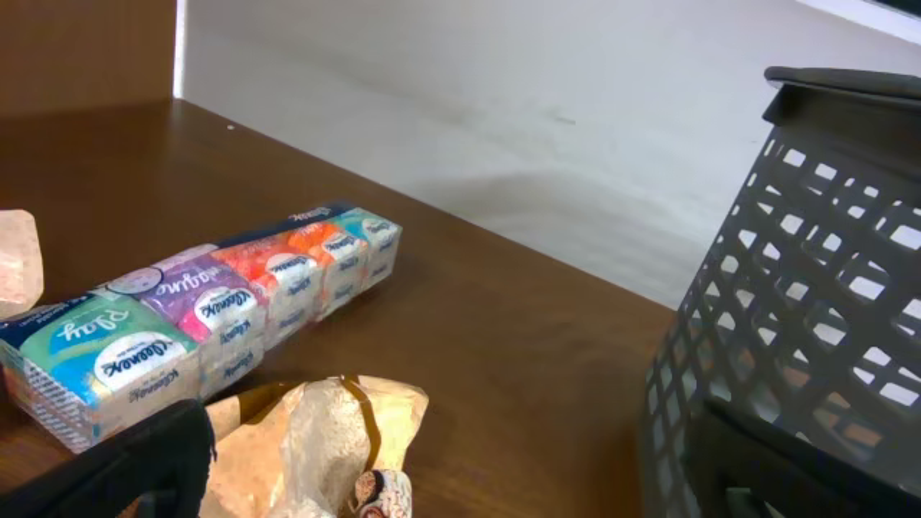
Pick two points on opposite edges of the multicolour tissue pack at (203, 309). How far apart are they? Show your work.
Real size ≈ 8.4 cm
Edge pixels: (182, 252), (231, 382)
Size in the image = sqrt((231 - 182)^2 + (382 - 252)^2) = 139 px
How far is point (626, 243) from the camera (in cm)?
60.6
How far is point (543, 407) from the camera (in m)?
0.375
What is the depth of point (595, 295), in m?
0.581
